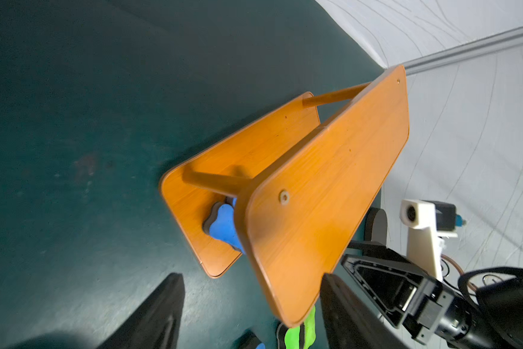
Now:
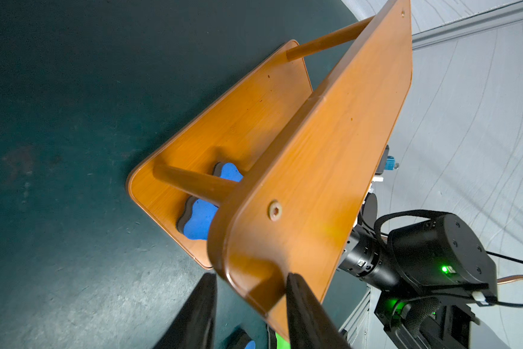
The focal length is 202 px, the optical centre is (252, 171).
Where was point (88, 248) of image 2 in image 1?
[127, 238]
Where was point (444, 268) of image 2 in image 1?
moved
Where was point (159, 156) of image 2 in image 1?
[189, 165]
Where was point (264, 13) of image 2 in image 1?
[276, 46]
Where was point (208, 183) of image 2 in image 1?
[232, 179]
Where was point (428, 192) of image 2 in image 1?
hidden
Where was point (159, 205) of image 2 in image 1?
[182, 205]
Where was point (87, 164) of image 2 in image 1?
[132, 168]
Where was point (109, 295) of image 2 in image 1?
[140, 282]
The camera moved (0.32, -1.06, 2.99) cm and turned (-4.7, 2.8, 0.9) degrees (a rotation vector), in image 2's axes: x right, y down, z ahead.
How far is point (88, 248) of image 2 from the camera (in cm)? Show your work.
In image 1: (127, 238)
Lens distortion: small, but non-square pixels can throw off triangulation
Estimated depth ≈ 15.6 cm
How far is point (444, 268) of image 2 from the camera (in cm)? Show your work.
In image 1: it moved, so can't triangulate
Estimated depth ≈ 18.5 cm
